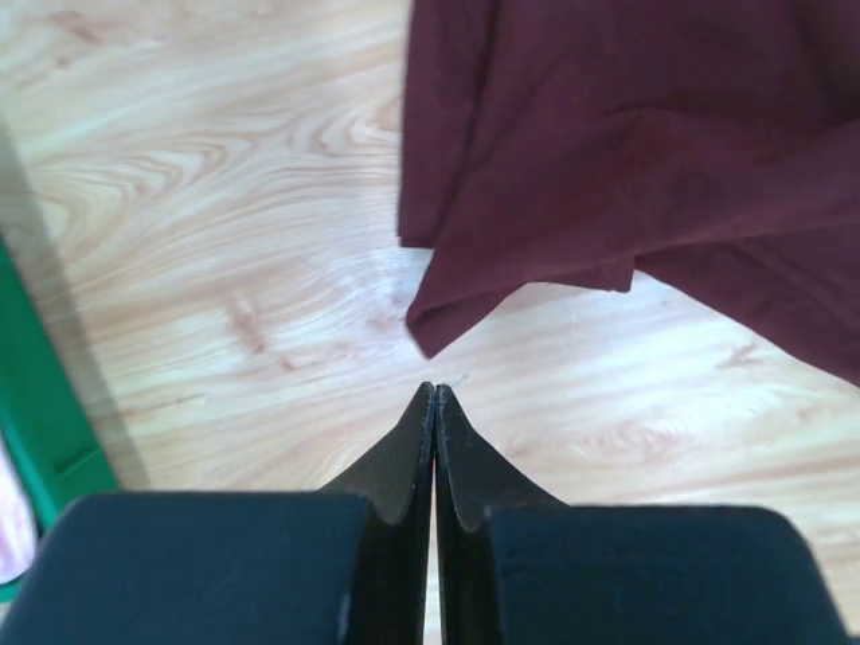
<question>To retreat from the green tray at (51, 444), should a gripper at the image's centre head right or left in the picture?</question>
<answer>right</answer>
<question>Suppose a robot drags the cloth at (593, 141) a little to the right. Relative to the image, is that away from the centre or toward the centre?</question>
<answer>away from the centre</answer>
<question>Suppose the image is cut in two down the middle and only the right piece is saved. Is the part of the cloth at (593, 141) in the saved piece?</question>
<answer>yes</answer>
